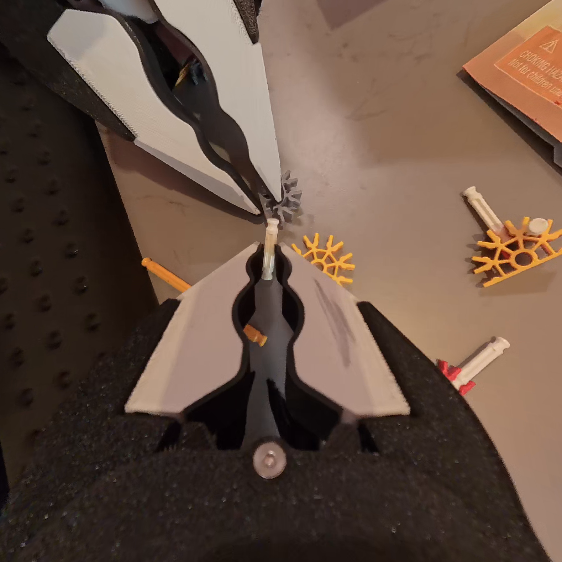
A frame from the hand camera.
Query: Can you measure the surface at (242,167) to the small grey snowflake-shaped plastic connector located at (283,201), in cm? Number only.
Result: 4
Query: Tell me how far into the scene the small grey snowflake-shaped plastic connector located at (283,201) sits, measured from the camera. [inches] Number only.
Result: 6
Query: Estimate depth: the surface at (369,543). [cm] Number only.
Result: 4
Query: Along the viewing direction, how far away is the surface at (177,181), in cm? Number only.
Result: 18
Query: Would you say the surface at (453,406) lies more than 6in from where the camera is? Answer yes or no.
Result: No.
